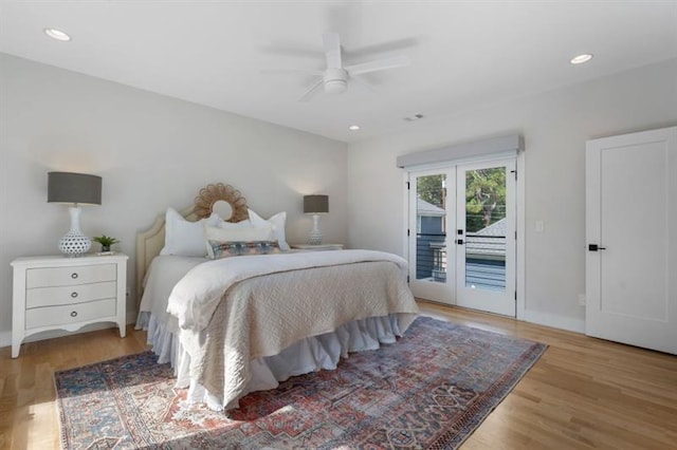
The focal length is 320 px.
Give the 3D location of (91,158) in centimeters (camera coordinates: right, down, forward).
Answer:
(-243, -65, 317)

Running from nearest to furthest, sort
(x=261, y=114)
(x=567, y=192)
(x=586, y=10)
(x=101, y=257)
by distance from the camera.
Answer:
1. (x=586, y=10)
2. (x=101, y=257)
3. (x=567, y=192)
4. (x=261, y=114)

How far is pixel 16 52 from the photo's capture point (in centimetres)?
274

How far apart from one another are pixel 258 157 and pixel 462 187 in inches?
109

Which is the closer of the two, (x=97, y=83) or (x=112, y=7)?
(x=112, y=7)

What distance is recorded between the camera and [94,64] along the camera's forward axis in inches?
116

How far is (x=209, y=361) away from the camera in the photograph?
1.81m

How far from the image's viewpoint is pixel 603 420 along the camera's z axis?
5.83 feet

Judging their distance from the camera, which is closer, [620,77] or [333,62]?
[333,62]

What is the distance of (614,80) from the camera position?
10.2 ft

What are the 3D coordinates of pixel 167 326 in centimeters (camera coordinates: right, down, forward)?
(-126, 76, 239)

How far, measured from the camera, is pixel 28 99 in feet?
9.37

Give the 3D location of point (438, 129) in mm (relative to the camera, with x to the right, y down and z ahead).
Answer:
(1371, -1313, 4430)

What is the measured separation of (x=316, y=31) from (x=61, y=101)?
8.27 ft

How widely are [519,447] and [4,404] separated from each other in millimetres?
2840

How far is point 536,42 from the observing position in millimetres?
2537

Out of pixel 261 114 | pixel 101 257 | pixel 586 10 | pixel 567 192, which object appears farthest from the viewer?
pixel 261 114

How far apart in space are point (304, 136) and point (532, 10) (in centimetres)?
341

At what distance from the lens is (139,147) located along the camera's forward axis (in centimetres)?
347

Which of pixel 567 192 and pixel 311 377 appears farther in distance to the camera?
pixel 567 192

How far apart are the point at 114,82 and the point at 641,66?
5064mm

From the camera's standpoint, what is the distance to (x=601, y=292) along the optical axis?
3.04m

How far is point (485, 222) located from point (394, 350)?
6.97 feet
